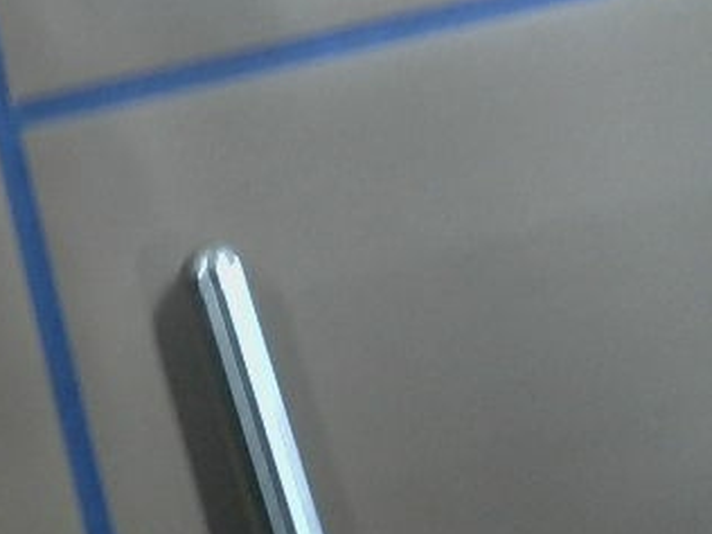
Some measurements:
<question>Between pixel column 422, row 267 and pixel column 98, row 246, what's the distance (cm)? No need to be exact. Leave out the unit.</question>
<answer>12</answer>
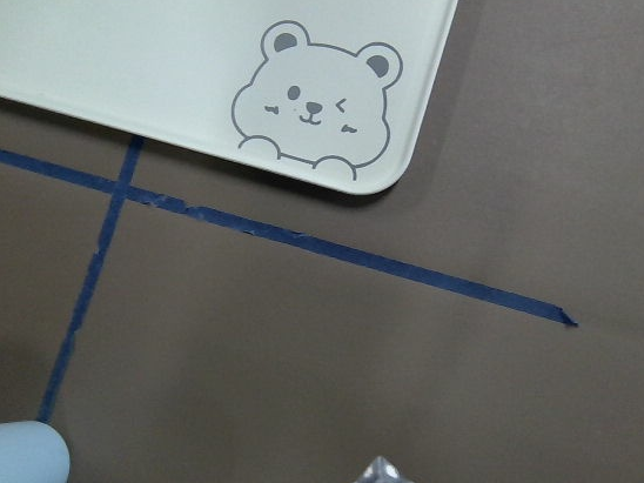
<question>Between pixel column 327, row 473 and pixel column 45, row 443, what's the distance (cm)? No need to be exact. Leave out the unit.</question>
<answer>18</answer>
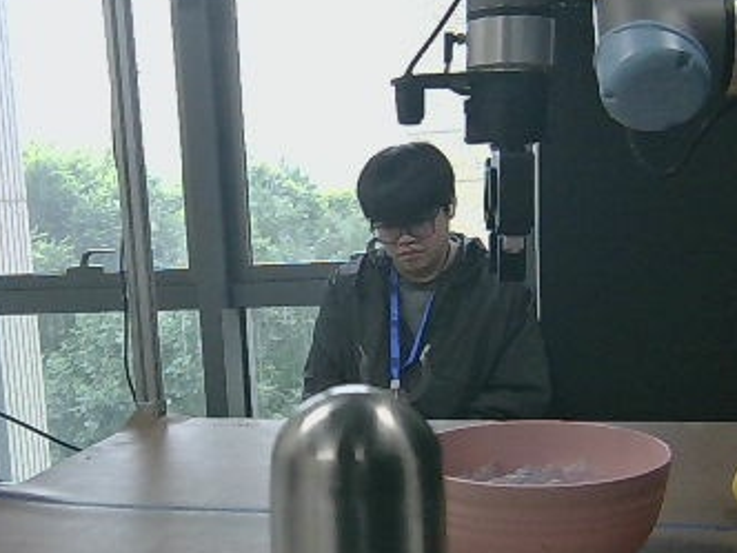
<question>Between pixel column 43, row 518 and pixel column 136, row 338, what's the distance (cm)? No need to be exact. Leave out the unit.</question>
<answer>46</answer>
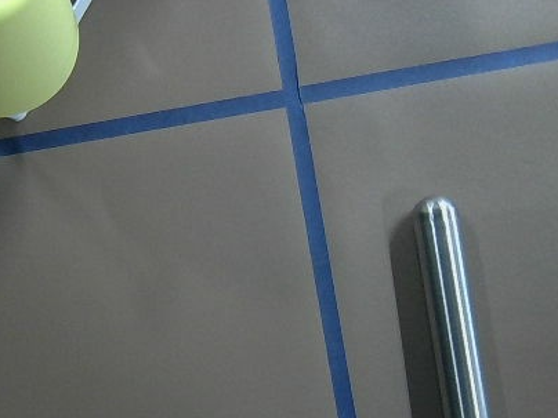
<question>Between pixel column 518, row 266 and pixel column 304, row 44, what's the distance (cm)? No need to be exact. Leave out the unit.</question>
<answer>17</answer>
